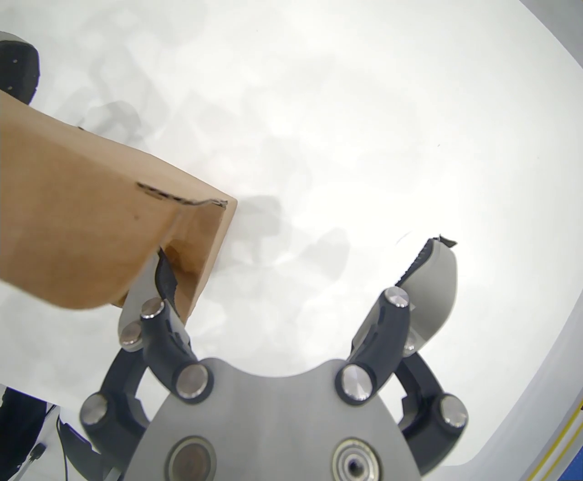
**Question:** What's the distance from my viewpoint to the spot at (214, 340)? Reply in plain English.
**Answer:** That's 21.9 cm.

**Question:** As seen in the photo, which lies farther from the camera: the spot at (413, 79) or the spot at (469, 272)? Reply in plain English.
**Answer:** The spot at (469, 272) is deeper.

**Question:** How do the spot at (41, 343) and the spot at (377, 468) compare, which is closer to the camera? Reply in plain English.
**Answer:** The spot at (377, 468), it seems.

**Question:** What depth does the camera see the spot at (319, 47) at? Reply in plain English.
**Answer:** 17.6 cm.

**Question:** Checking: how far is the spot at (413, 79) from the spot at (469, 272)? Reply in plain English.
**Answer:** The distance is about 21.8 cm.

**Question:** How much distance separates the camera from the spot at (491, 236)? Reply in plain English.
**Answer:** About 23.3 cm from the camera.

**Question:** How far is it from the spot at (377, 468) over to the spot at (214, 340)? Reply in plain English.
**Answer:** Looks like 20.5 cm.

